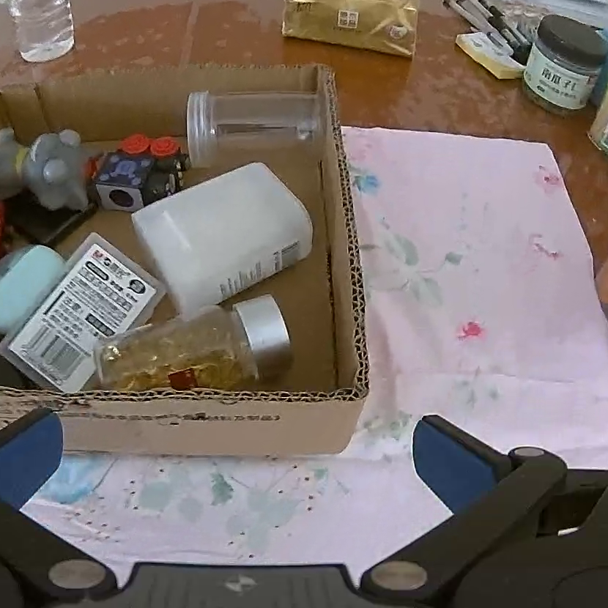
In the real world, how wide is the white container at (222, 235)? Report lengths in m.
about 0.087 metres
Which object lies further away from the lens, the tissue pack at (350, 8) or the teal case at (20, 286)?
the tissue pack
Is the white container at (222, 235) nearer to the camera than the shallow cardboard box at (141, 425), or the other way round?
the shallow cardboard box
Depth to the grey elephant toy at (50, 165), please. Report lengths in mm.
about 319 millimetres
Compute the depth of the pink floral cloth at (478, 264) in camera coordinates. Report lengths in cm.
about 34.2 centimetres
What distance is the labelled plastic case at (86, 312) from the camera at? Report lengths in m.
about 0.287 metres
